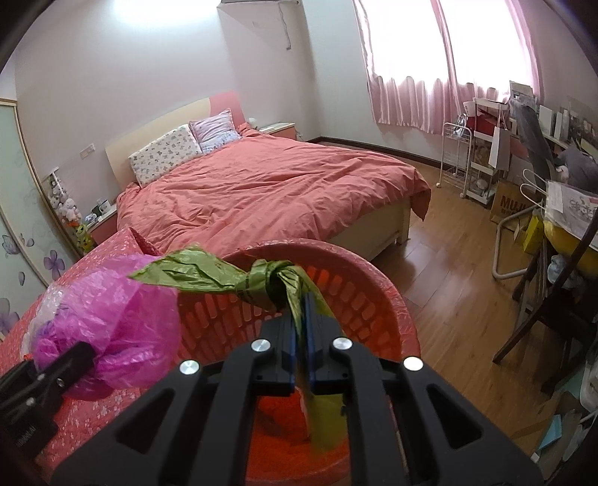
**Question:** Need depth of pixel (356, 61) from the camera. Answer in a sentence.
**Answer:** I'd estimate 183 cm.

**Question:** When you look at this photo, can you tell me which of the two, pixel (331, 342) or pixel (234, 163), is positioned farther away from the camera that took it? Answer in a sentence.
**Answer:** The farther one is pixel (234, 163).

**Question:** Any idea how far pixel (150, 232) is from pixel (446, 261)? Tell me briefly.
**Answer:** Somewhere around 151 cm.

